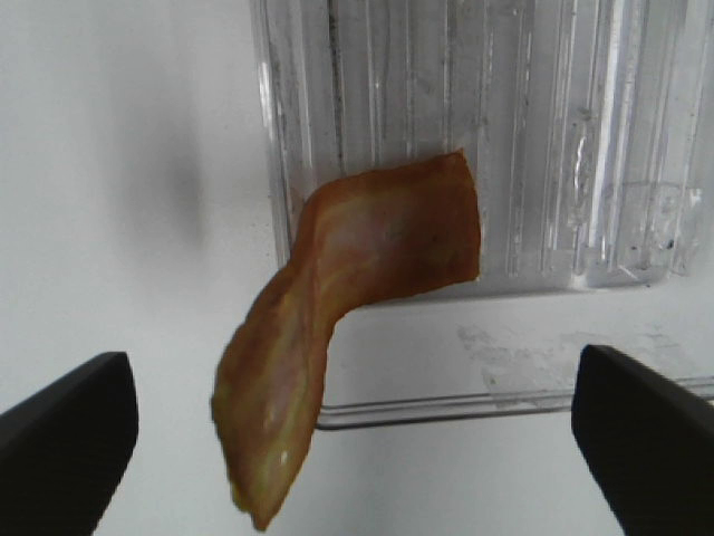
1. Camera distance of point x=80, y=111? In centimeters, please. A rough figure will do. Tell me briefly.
The range from the camera to point x=80, y=111 is 16cm.
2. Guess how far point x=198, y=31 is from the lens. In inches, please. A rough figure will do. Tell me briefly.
Point x=198, y=31 appears at a camera distance of 6in.
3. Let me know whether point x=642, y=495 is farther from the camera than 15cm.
No.
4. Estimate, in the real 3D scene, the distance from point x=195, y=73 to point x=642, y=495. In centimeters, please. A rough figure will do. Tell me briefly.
distance from point x=195, y=73 to point x=642, y=495 is roughly 14cm
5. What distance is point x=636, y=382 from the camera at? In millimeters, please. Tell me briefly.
The z-distance from the camera to point x=636, y=382 is 100mm.
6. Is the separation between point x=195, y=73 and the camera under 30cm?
Yes.
